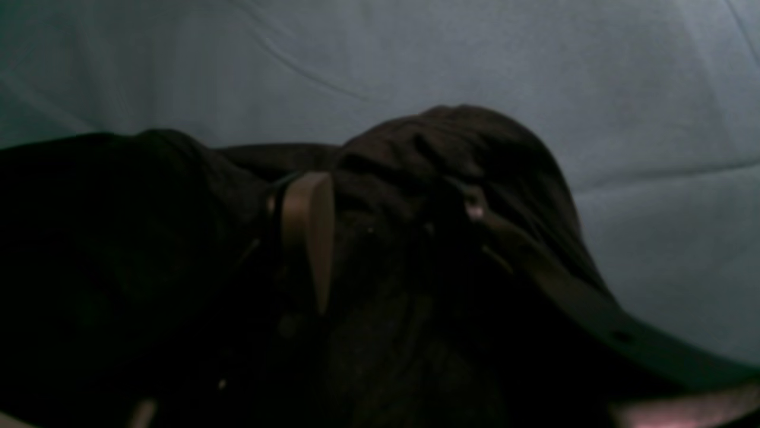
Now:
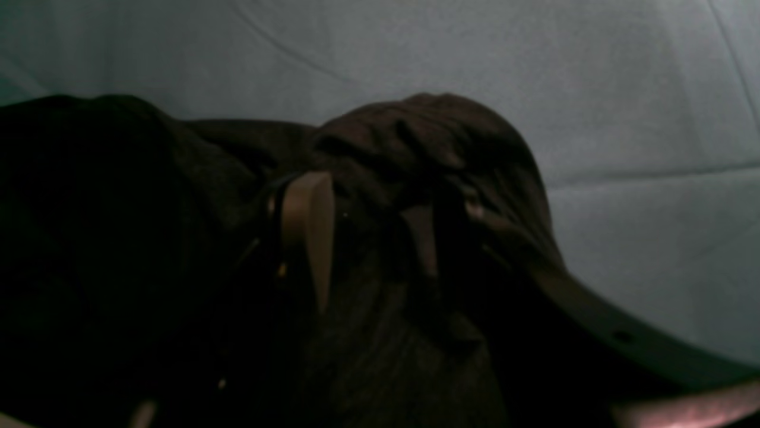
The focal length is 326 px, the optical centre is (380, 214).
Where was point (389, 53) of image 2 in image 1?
[406, 70]
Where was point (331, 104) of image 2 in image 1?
[353, 123]
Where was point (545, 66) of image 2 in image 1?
[563, 70]
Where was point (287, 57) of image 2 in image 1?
[309, 82]
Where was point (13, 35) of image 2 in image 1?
[57, 79]
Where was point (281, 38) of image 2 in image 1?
[303, 64]
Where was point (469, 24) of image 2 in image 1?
[484, 35]
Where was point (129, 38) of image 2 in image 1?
[162, 74]
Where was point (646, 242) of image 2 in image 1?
[682, 243]
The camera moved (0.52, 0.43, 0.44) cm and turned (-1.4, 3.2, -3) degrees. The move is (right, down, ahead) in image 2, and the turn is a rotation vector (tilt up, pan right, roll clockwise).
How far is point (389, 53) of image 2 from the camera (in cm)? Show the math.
Match in image 1: (406, 70)
Lens distortion: small
Corrected for the turn = (406, 70) rotated by (1.4, -3.2, 3) degrees = (396, 62)
Parallax in y = 62 - 53 = 9 px, too small to triangulate
Estimated depth ~ 22.4 cm
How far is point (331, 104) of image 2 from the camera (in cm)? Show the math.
Match in image 1: (353, 123)
Lens distortion: small
Corrected for the turn = (353, 123) rotated by (1.4, -3.2, 3) degrees = (339, 112)
Parallax in x = 339 - 331 = 8 px, too small to triangulate
Estimated depth ~ 21.1 cm
